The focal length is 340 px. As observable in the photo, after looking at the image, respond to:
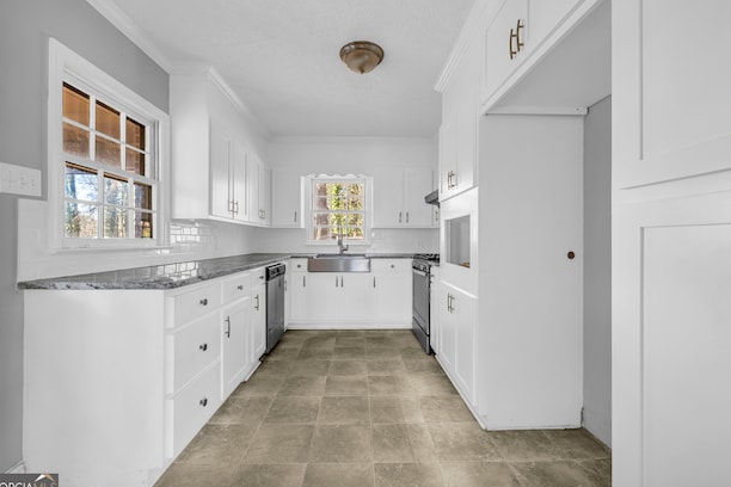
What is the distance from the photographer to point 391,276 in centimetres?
420

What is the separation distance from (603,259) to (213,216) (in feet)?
9.09

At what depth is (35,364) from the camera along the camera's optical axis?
1.52 meters

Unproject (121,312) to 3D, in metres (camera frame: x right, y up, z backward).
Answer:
(-1.12, -0.31, -1.54)

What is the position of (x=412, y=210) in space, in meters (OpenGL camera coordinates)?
(0.64, 0.45, -4.62)

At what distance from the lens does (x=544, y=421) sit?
2.01 m

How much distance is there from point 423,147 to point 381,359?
290 cm

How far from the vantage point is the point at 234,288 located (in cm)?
240

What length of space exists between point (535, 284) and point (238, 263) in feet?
7.31

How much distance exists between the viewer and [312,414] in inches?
86.1

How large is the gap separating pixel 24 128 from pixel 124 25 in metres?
1.05

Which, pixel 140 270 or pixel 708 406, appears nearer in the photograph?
pixel 708 406

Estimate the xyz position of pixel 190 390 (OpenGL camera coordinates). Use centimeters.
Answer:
(-93, -78, -179)

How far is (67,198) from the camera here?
5.82 feet

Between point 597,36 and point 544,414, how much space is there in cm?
194

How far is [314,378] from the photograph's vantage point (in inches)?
108

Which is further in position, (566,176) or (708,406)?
(566,176)

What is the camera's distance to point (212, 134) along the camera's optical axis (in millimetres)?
2805

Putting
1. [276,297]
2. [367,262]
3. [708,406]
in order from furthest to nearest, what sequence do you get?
[367,262] → [276,297] → [708,406]

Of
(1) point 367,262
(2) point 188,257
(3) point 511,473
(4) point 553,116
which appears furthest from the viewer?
(1) point 367,262

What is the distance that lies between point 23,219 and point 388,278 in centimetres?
328

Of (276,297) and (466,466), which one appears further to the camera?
(276,297)

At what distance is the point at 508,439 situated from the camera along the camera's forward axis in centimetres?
191
